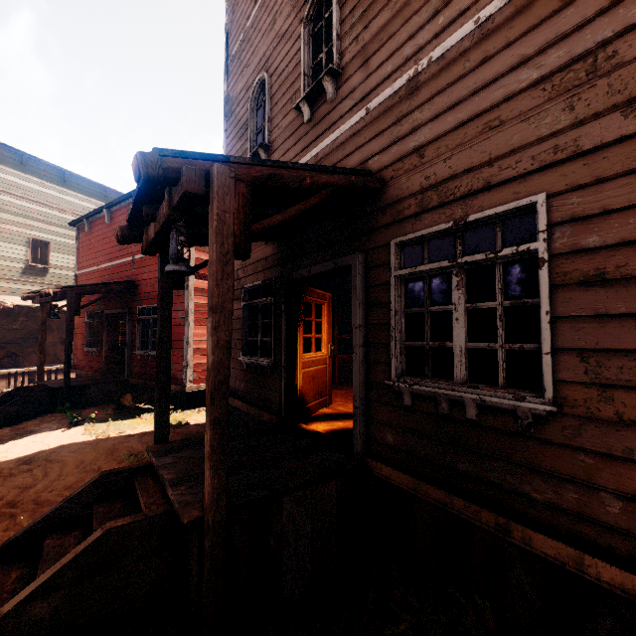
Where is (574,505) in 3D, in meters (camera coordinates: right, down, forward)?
(1.67, 1.21, 2.06)

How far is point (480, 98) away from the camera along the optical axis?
2658 millimetres

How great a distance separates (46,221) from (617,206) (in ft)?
70.4

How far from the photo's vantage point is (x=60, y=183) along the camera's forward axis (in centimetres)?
1669

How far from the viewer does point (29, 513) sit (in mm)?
4023

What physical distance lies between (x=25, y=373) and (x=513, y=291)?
18171 mm

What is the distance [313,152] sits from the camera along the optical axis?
4641mm

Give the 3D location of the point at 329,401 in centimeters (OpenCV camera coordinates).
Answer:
(22, 164, 621)

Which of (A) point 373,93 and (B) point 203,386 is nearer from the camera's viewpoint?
(A) point 373,93

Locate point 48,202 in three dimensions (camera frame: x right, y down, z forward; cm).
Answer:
(-1373, -589, 1619)

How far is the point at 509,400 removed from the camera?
2.31 m

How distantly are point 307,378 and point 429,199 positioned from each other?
340cm

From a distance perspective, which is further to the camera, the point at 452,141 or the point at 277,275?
the point at 277,275

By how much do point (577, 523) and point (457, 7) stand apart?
13.8 ft

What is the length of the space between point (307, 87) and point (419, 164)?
2.89 metres

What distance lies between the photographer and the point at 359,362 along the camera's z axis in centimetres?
361

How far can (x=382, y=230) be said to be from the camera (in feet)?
11.6

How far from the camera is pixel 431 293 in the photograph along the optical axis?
12.1 meters

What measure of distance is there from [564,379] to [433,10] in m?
3.52

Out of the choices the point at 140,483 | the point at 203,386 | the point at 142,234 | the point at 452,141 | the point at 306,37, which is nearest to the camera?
the point at 452,141

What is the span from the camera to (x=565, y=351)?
2137 mm

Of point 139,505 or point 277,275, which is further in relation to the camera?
point 277,275

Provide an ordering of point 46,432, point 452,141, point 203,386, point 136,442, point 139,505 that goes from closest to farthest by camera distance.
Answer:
point 452,141 → point 139,505 → point 136,442 → point 46,432 → point 203,386
